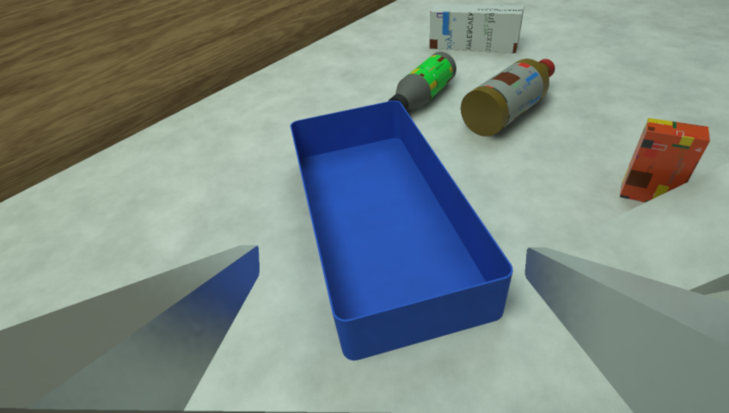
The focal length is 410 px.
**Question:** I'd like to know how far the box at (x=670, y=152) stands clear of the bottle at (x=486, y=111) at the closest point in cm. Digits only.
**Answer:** 15.5

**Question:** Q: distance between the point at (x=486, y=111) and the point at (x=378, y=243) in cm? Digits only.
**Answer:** 25.0

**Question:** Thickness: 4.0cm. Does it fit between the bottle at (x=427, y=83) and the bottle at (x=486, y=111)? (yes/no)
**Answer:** Yes.

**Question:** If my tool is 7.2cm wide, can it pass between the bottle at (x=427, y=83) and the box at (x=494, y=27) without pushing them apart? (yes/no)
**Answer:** Yes.

